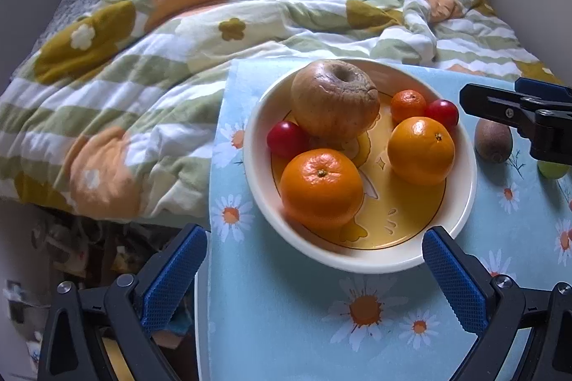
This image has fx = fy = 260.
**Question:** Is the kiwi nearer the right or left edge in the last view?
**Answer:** right

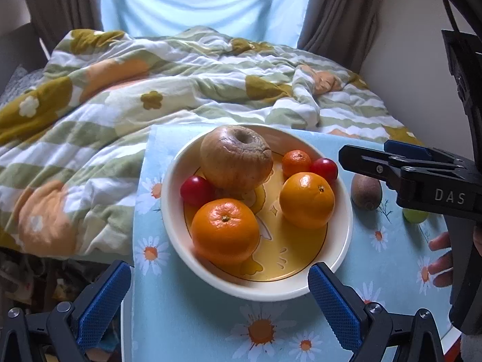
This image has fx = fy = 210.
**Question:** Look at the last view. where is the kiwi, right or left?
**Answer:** right

